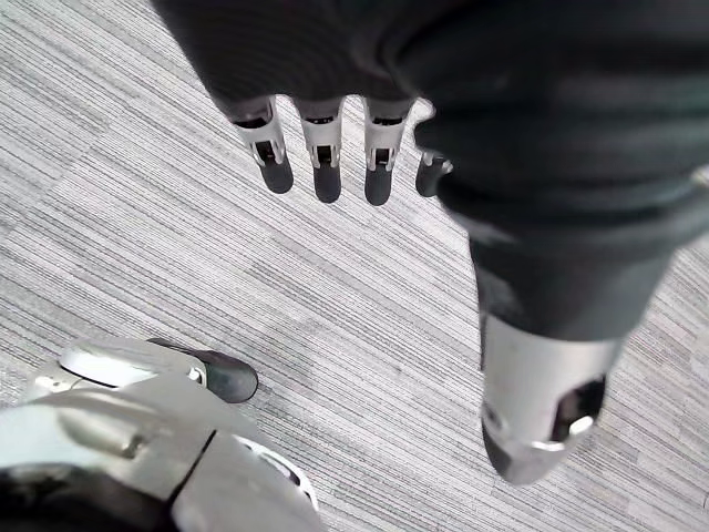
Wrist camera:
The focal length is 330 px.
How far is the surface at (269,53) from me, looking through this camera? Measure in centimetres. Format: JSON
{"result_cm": 7.4}
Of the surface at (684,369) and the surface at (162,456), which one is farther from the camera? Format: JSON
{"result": "surface at (684,369)"}
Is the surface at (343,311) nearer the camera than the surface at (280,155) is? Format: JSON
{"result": false}
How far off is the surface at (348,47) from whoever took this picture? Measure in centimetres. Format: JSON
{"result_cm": 6.8}
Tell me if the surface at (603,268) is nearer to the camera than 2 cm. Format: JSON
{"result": false}
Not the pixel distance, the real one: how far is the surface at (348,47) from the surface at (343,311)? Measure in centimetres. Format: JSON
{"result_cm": 55.0}
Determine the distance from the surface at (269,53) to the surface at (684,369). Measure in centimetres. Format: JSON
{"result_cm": 112.8}
